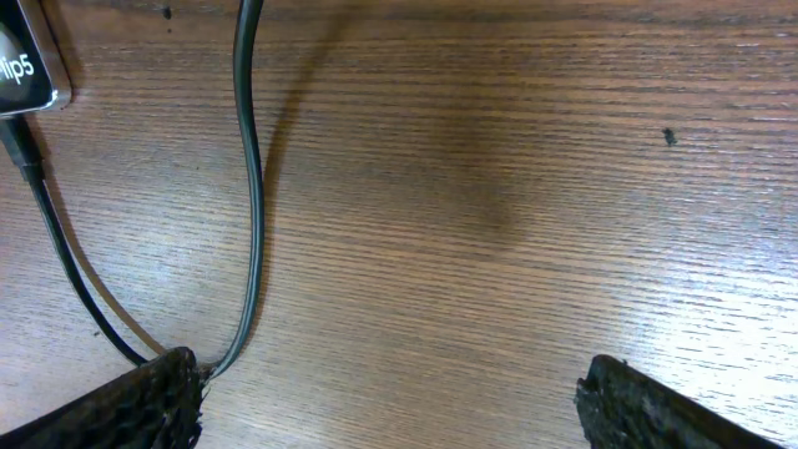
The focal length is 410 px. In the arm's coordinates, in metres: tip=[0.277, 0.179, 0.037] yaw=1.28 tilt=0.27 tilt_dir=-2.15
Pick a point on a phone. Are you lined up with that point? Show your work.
Phone: pixel (34, 80)
Where the gripper would land: (432, 275)
Gap right in the picture ≈ -0.147 m
Gap up in the picture ≈ 0.063 m
Picture right, in the arm's axes = (cos(yaw), sin(yaw)) = (cos(1.28), sin(1.28)) = (0.287, 0.958)
Picture up, in the arm's axes = (-sin(yaw), cos(yaw)) = (-0.958, 0.287)
Move = gap right * picture right + gap up * picture up = -0.147 * (0.287, 0.958) + 0.063 * (-0.958, 0.287) = (-0.103, -0.123) m
New position = tip + move = (0.277, 0.179) + (-0.103, -0.123) = (0.174, 0.056) m
Distance to move = sqrt((-0.103)^2 + (-0.123)^2) = 0.160 m
Lined up (within 0.02 m)? 0.160 >= 0.02, so no
